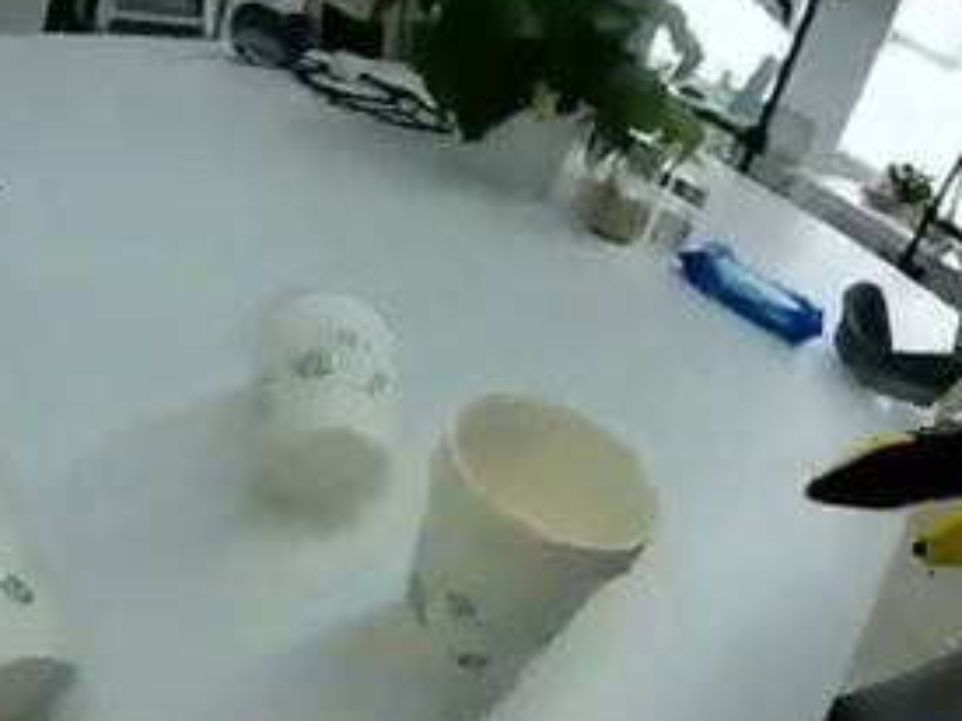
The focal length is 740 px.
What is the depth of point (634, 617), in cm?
33.1
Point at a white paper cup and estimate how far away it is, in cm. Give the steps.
Position in the image: (327, 351)
Edge pixels: (257, 404), (397, 404)
Apparent size = 397 - 257 = 140 px
Actual size ≈ 6.0 cm
Depth = focal length · actual size / apparent size = 740 · 6.0 / 140 = 31.7 cm
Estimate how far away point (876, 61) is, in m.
4.320
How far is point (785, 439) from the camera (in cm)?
54.6
